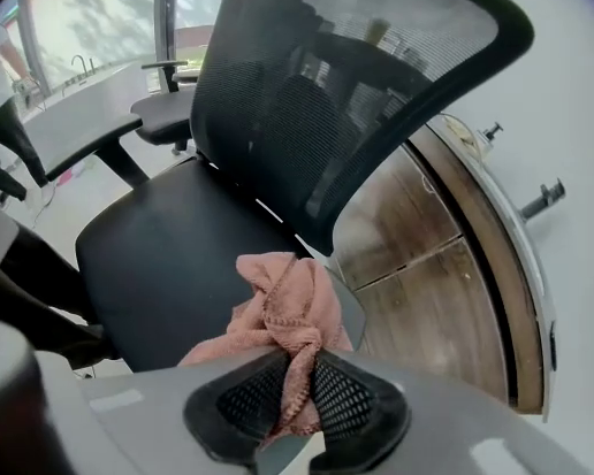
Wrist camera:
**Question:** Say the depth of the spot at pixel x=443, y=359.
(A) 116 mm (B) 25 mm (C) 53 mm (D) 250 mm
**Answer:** (D) 250 mm

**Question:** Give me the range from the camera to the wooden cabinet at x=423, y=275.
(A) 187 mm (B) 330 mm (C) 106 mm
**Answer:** (B) 330 mm

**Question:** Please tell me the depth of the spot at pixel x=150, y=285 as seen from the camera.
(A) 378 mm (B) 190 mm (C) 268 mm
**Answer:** (C) 268 mm

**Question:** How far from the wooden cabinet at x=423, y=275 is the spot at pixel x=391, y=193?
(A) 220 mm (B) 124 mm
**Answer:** (A) 220 mm

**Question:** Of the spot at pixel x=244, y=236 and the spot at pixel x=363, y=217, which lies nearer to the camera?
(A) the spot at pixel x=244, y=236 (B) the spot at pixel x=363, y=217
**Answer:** (A) the spot at pixel x=244, y=236

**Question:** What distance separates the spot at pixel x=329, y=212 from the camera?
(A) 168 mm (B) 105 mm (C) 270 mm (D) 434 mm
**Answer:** (C) 270 mm

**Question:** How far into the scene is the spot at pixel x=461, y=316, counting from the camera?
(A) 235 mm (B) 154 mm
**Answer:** (A) 235 mm

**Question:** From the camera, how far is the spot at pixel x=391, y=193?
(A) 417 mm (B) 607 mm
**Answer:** (A) 417 mm

